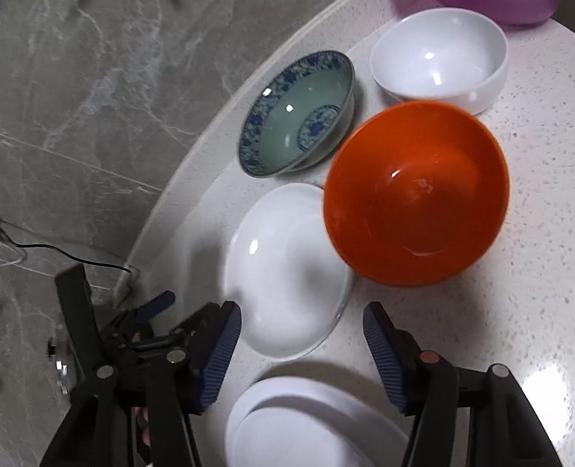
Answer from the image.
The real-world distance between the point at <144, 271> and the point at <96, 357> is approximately 48 cm.
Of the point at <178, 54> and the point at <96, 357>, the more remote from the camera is the point at <178, 54>.
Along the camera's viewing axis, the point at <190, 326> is 19 cm out.
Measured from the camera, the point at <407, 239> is 15 cm away.
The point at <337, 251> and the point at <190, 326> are 13 cm apart.
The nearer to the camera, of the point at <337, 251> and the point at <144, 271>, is the point at <337, 251>.
